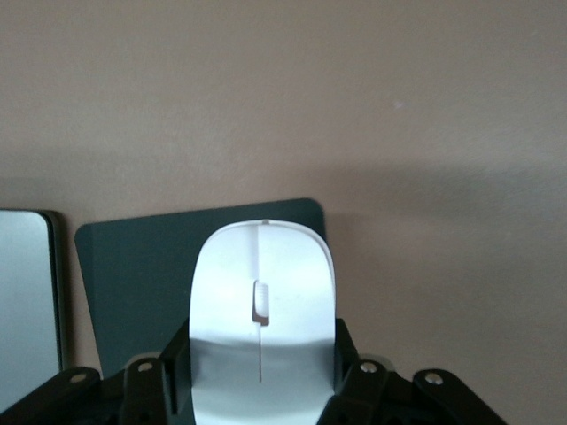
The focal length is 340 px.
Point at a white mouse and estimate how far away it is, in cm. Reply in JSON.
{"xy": [262, 305], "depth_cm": 12.7}
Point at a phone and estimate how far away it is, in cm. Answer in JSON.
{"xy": [30, 265], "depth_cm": 21.6}
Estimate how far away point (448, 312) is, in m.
0.22
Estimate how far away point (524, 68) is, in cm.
19.6
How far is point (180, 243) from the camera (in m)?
0.22
